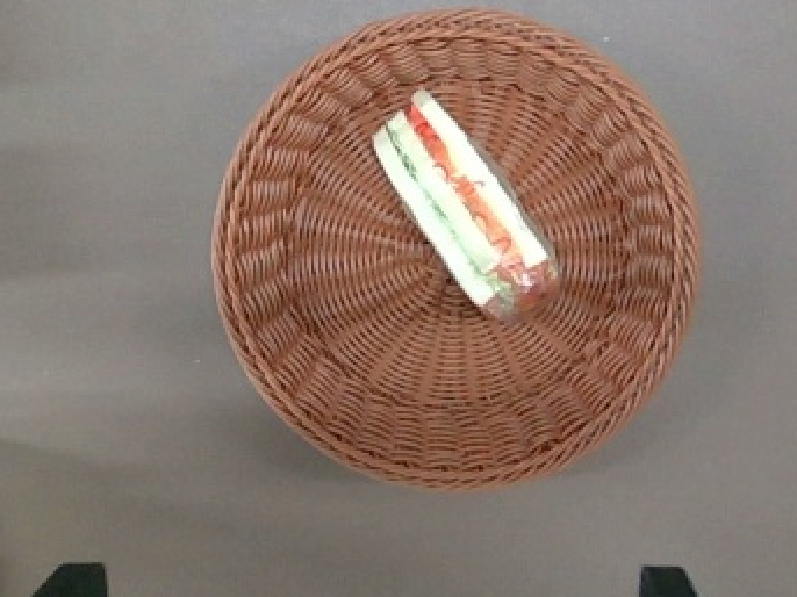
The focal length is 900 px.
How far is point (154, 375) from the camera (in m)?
0.613
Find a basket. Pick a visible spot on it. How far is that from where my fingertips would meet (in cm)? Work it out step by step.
Where the fingertips would meet: pixel (380, 579), depth ~ 16.3 cm
Basket: pixel (303, 305), depth ~ 59.1 cm
Ahead = object depth - fingertip depth = 59.1 - 16.3 = 42.8 cm
Right of the fingertips ~ -8.3 cm
Down from the fingertips ~ -4.3 cm
Straight-line distance = sqrt(ahead**2 + right**2 + down**2) = sqrt(42.8**2 + (-8.3)**2 + (-4.3)**2) = 43.8 cm
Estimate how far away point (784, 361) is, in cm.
61.1
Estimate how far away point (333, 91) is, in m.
0.540
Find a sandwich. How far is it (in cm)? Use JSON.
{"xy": [461, 203], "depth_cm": 49.4}
